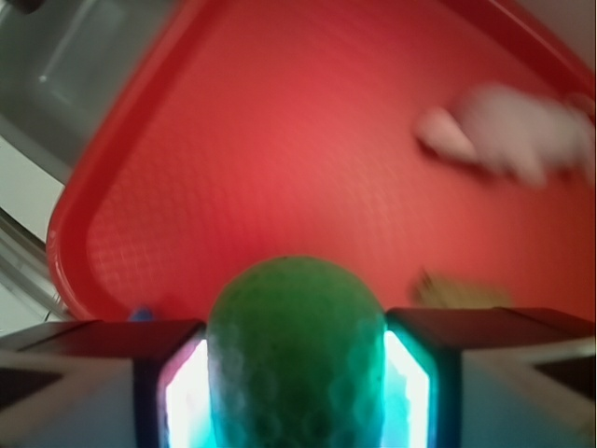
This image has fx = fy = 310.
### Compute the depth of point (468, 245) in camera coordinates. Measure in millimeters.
184 mm

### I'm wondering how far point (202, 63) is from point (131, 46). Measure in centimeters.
9 cm

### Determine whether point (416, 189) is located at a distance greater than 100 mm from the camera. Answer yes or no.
Yes

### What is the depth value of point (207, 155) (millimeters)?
188 mm

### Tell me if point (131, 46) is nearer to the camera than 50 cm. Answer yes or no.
Yes

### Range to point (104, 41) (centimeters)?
23 cm

